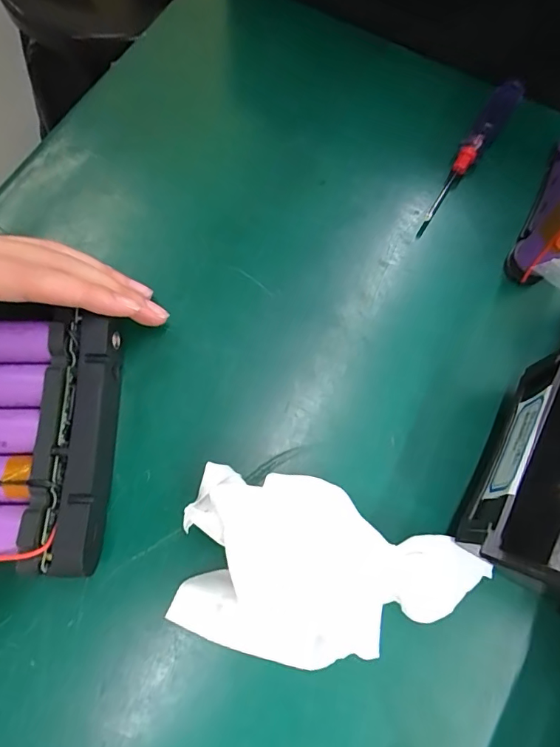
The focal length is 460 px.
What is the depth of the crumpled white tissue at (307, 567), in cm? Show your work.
Edge pixels: (183, 509), (460, 602)
Actual size parallel to the image plane ~ 12.9 cm
Size in the image = sqrt((460 - 183)**2 + (602 - 509)**2) = 292 px
Distance = focal length * actual size / size in the image = 460 * 12.9 / 292 = 20.3 cm
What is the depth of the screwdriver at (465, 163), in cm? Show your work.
Edge pixels: (517, 80), (416, 237)
Actual size parallel to the image plane ~ 11.6 cm
Size in the image = sqrt((517 - 416)**2 + (237 - 80)**2) = 187 px
Distance = focal length * actual size / size in the image = 460 * 11.6 / 187 = 28.5 cm
